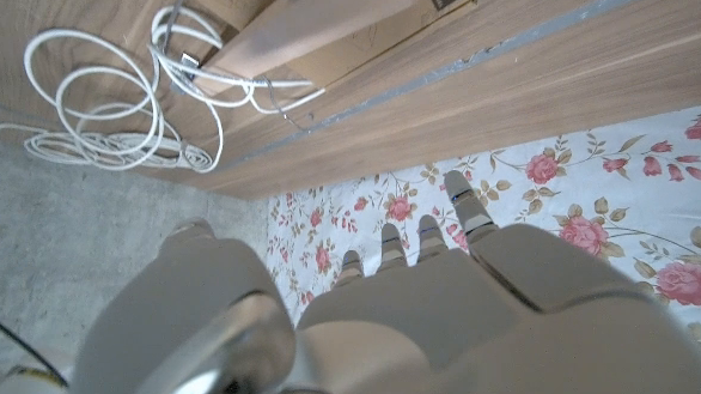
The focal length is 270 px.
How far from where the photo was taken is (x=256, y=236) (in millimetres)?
1025

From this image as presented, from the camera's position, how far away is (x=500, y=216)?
50.4cm

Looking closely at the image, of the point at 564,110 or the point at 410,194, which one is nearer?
the point at 564,110

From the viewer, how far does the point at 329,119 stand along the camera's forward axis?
1.448ft

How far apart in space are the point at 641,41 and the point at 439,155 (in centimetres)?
31.4

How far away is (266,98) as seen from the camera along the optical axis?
0.397 meters

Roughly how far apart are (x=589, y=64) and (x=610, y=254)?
10.19 inches

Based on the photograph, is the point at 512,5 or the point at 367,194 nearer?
the point at 512,5

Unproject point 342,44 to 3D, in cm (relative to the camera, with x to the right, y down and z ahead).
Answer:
(-0.6, -10.8, 20.8)

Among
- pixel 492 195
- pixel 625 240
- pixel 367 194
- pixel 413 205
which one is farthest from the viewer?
pixel 367 194

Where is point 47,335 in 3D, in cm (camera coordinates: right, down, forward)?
(-69.3, 29.2, 59.3)

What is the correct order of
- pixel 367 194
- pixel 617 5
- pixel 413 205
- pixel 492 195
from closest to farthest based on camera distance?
pixel 617 5 < pixel 492 195 < pixel 413 205 < pixel 367 194

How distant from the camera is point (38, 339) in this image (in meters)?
0.582

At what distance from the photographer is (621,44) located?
28.6 cm

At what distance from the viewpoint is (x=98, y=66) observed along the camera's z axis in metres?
0.334

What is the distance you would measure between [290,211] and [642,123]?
2.786ft

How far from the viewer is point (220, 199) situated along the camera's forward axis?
0.949 m

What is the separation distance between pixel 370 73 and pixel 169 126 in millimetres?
381

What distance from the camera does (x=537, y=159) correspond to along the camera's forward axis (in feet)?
1.586

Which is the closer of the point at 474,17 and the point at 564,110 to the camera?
the point at 474,17

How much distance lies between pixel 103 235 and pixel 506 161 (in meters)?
0.977

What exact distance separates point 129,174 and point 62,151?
0.154 meters

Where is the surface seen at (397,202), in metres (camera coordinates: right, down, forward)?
(0.116, 0.014, 0.657)
